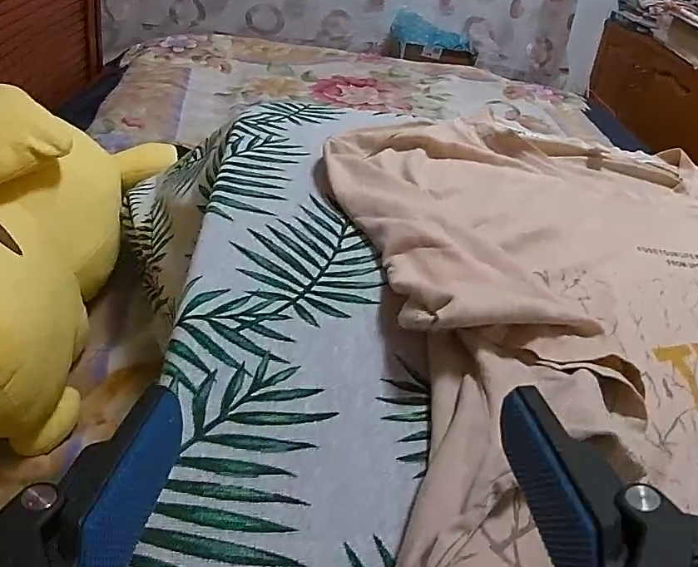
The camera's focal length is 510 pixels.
Find the depth of the point at (x=176, y=209). Use inches. Number only.
Answer:
17.3
Tell me the distance from the viewpoint to the point at (x=546, y=538). Use inches. Number only.
Answer:
3.3
Camera distance of the point at (x=470, y=373)? Use inches. Number only.
Answer:
8.3
i need the depth for the point at (x=34, y=269)
Use inches. Number only.
Answer:
15.9
Checking: how far is the point at (x=250, y=47) from the point at (x=176, y=209)? Use inches. Number only.
Answer:
42.0
Distance of the point at (x=250, y=47) from the lens? Use inches. Number only.
Answer:
51.9
Not the pixel distance, the real one: how far is the point at (x=34, y=269) from the point at (x=115, y=313)? Use inches. Number only.
Answer:
5.4
Work out how far the point at (x=591, y=395) is from the camera's viewpoint. Use inches. Number only.
Answer:
7.9
